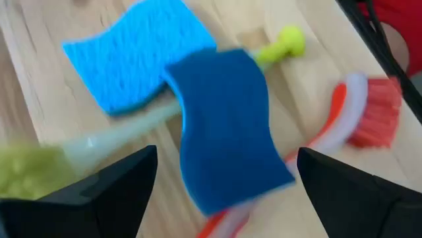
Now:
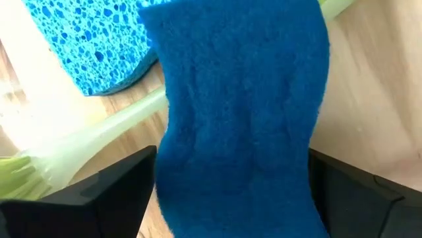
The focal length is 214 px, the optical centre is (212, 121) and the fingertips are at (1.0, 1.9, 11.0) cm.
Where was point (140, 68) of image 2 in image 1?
[151, 95]
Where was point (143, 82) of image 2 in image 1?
[146, 107]
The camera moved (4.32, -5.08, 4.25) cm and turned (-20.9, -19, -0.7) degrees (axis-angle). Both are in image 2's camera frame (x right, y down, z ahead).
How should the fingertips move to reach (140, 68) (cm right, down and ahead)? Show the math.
In image 1: (151, 95)
Lens distortion: small
Without the rotation = (151, 95) rotated by (20.9, 19, 0.7) degrees = (222, 10)
Shift in x = 222 - 140 = 82 px
Pixels from centre = 222 - 212 = 10 px
Depth = (focal length * move right - pixels from centre * move ahead) / shift = (214 * 4.32 - 10 * 4.25) / 82 = (924.48 - 42.5) / 82 = 881.98 / 82 = 10.8 cm
Right of the camera = (x - centre x) * depth / focal length = (140 - 212) * 10.8 / 214 = -3.6 cm
Down from the camera = (y - centre y) * depth / focal length = (68 - 121) * 10.8 / 214 = -2.7 cm
From the fingertips = (right, down, depth) - fingertips = (-3.6, -2.7, 10.8) - (1.0, 1.9, 11.0) = (-4.6, -4.6, -0.2) cm
Would closing now pinch that exact spot? no
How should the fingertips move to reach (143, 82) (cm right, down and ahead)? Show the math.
In image 1: (146, 107)
Lens distortion: small
Without the rotation = (146, 107) rotated by (20.9, 19, 0.7) degrees = (218, 24)
Shift in x = 218 - 143 = 75 px
Pixels from centre = 218 - 212 = 6 px
Depth = (focal length * move right - pixels from centre * move ahead) / shift = (214 * 4.32 - 6 * 4.25) / 75 = (924.48 - 25.5) / 75 = 898.98 / 75 = 12.0 cm
Right of the camera = (x - centre x) * depth / focal length = (143 - 212) * 12.0 / 214 = -3.9 cm
Down from the camera = (y - centre y) * depth / focal length = (82 - 121) * 12.0 / 214 = -2.2 cm
From the fingertips = (right, down, depth) - fingertips = (-3.9, -2.2, 12.0) - (1.0, 1.9, 11.0) = (-4.9, -4.1, 1.0) cm
Would closing now pinch that exact spot? no
